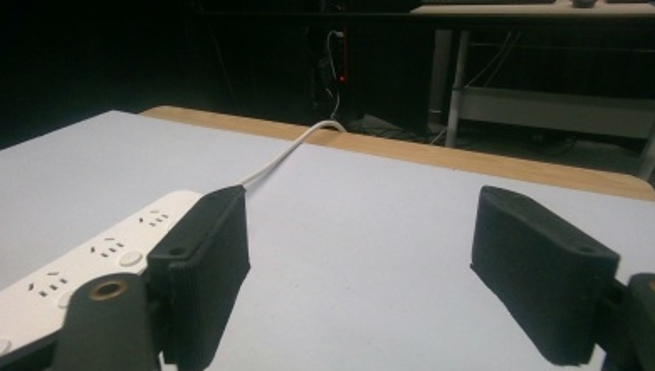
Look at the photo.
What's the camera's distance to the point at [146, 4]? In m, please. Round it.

I'd estimate 1.19 meters.

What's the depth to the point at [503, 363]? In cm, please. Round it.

It's 21 centimeters away.

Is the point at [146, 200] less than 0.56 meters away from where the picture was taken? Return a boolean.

True

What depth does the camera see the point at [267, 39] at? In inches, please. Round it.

Somewhere near 65 inches.

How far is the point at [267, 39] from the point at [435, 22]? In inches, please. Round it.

~33 inches

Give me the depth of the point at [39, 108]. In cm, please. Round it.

Approximately 92 centimeters.

